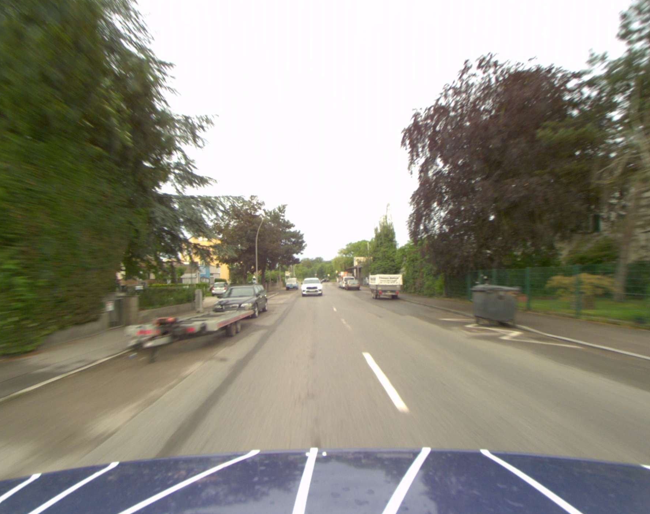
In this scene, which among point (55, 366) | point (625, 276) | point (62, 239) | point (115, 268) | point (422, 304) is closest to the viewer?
point (55, 366)

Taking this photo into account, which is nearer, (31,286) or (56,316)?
(31,286)

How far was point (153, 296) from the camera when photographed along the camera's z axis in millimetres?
15602

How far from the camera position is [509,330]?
1047 centimetres

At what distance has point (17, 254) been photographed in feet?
22.1

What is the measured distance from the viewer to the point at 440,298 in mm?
22216

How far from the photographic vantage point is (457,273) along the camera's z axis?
18.4 metres

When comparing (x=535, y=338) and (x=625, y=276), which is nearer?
(x=535, y=338)

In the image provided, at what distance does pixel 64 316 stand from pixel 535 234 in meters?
18.5

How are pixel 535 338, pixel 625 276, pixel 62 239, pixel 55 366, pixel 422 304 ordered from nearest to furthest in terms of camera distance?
pixel 55 366 < pixel 62 239 < pixel 535 338 < pixel 625 276 < pixel 422 304

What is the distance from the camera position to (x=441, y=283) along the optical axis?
2171cm

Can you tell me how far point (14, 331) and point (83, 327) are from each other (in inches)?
88.3

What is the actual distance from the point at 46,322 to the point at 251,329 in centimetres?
556

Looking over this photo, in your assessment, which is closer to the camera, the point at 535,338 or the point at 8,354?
the point at 8,354

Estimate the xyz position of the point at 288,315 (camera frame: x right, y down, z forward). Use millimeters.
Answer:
(-1691, 2735, 15142)

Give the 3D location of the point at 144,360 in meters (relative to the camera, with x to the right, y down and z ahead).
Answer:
(-4.06, 2.32, 7.20)

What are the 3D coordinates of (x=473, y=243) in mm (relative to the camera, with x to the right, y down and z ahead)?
(7769, -651, 17722)

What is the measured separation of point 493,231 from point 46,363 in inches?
725

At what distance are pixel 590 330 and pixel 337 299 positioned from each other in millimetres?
16709

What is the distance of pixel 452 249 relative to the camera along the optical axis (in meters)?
18.3

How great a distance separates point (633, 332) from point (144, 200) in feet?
53.8

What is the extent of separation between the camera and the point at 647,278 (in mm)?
15306

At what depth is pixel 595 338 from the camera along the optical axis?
27.9 feet
